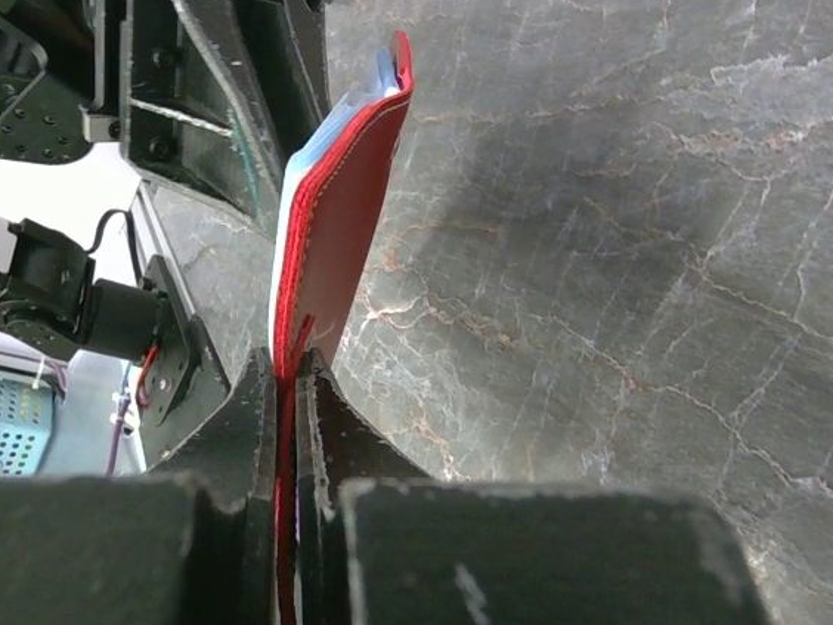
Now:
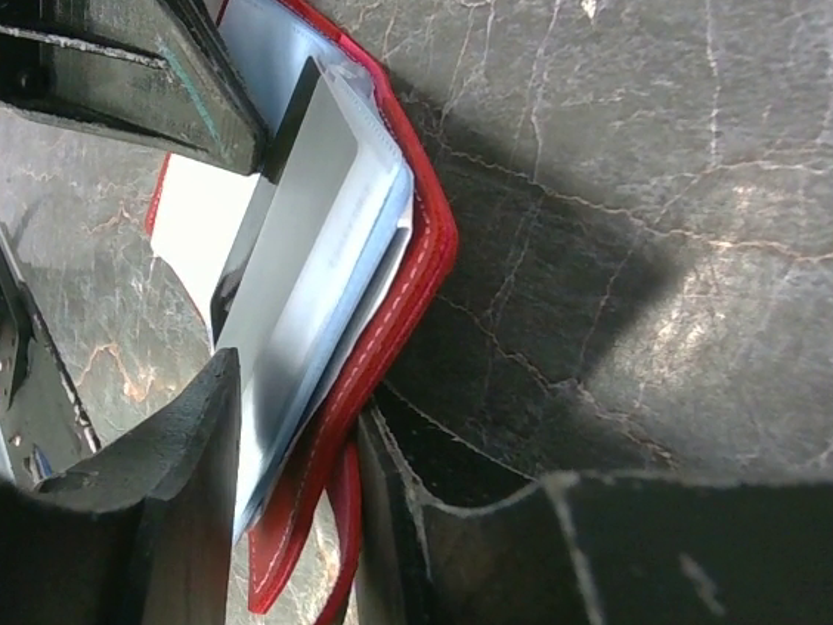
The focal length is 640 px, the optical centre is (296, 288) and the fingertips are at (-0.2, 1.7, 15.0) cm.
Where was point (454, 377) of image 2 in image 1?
[691, 460]
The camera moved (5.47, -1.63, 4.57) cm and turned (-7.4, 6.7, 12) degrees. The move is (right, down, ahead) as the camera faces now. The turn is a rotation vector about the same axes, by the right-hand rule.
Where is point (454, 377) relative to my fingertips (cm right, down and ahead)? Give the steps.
Same point in image 1: (691, 460)
Lens distortion: small
Without the rotation = (691, 460) rotated by (7.4, -6.7, -12) degrees = (605, 296)
Disparity in x = 605 − 454 = 151 px
Pixels from centre = 605 − 296 = 309 px
Depth = (focal length × move right − pixels from centre × move ahead) / disparity = (640 × 5.47 − 309 × 4.57) / 151 = (3500.8 − 1412.13) / 151 = 2088.67 / 151 = 13.8 cm
Right of the camera = (x − centre x) × depth / focal length = (454 − 296) × 13.8 / 640 = 3.4 cm
Down from the camera = (y − centre y) × depth / focal length = (377 − 288) × 13.8 / 640 = 1.9 cm
Offset = (right, down, depth) − fingertips = (3.4, 1.9, 13.8) − (-0.2, 1.7, 15.0) = (3.6, 0.2, -1.2) cm
Would closing now pinch that exact spot? maybe
